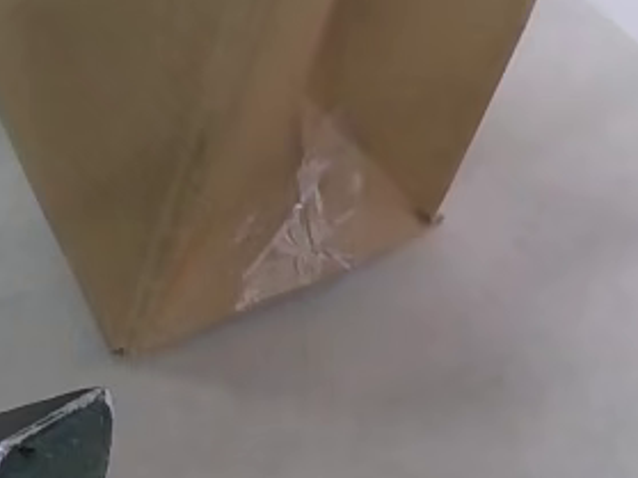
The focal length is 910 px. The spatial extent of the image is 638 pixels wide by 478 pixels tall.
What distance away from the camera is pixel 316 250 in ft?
0.627

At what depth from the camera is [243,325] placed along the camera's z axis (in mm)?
189

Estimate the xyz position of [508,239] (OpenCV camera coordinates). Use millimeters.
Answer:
(45, 0, 213)

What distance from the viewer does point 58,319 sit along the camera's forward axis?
18.4cm

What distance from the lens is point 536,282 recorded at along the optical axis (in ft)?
0.674

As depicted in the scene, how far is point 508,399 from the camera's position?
0.184m

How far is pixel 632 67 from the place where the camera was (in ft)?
0.874

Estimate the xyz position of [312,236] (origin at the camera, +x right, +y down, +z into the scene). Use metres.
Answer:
(-0.001, 0.000, 0.190)

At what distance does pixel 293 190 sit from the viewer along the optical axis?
184 millimetres

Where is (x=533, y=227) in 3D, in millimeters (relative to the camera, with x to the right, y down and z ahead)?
(52, -3, 217)

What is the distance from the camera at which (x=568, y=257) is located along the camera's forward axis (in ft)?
0.696

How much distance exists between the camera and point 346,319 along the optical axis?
19.3 cm
